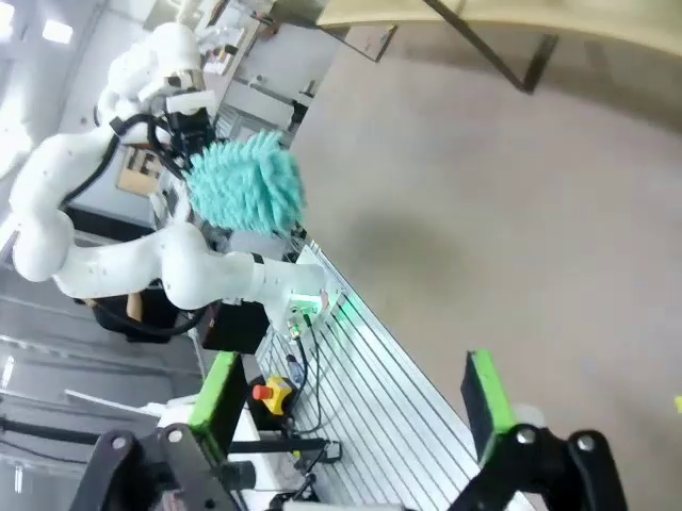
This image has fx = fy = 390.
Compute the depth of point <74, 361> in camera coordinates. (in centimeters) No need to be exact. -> Point <74, 361> sits about 292 centimeters away.
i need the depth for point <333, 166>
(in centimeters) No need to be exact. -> Point <333, 166> sits about 80 centimeters away.
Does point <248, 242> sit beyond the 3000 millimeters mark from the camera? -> No.
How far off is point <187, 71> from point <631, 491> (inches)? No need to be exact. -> Estimated: 34 inches.
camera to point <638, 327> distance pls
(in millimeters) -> Estimated at 291 millimeters.
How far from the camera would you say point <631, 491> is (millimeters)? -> 246 millimeters from the camera.
